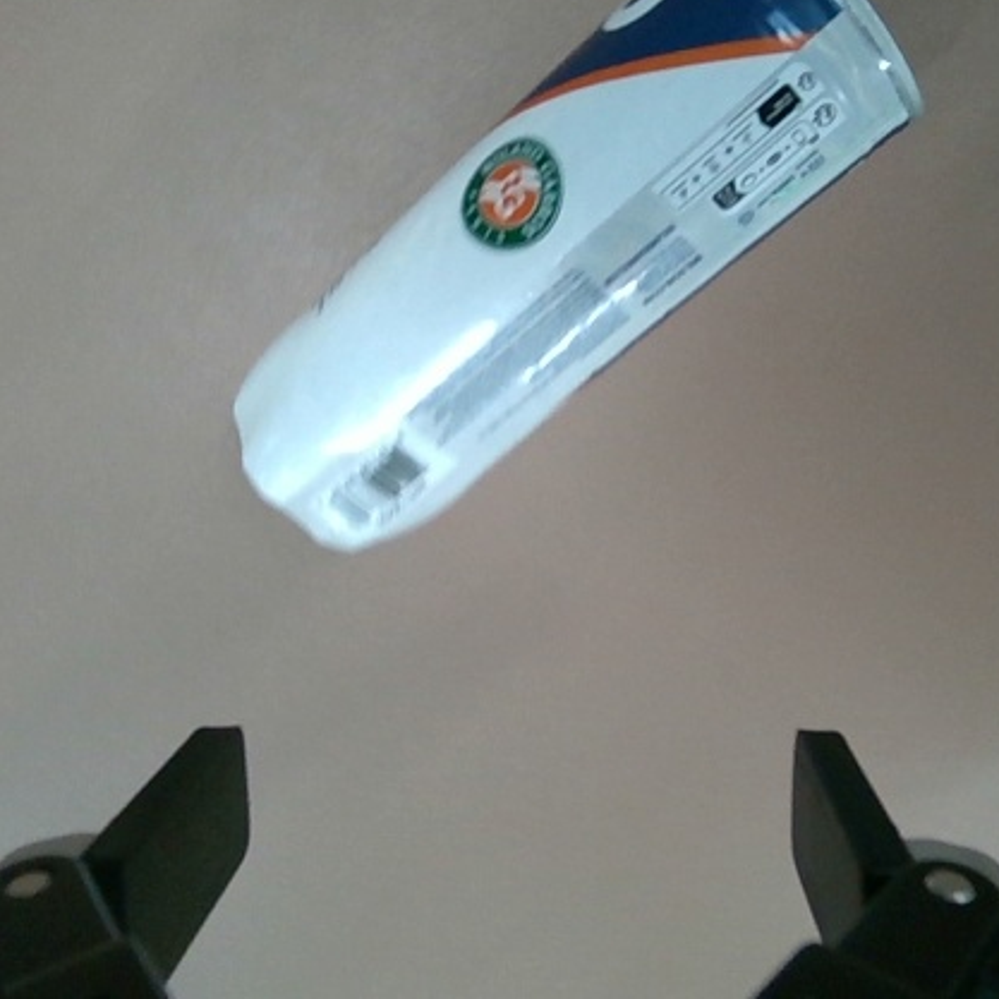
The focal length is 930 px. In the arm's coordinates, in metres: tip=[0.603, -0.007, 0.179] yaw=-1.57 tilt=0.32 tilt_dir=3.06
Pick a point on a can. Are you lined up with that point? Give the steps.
Can: pixel (748, 75)
Where the gripper would land: (560, 404)
Gap right in the picture ≈ 0.051 m
Gap up in the picture ≈ 0.113 m
Picture right, in the arm's axes = (cos(yaw), sin(yaw)) = (cos(-1.57), sin(-1.57)) = (0.001, -1.000)
Picture up, in the arm's axes = (-sin(yaw), cos(yaw)) = (1.000, 0.001)
Move = gap right × picture right + gap up × picture up = 0.051 × (0.001, -1.000) + 0.113 × (1.000, 0.001) = (0.113, -0.051) m
Target = tip + move = (0.603, -0.007) + (0.113, -0.051) = (0.716, -0.058) m
Distance to move = √(0.113² + (-0.051)²) = 0.124 m
Lined up (within 0.02 m)? 0.124 ≥ 0.02, so no
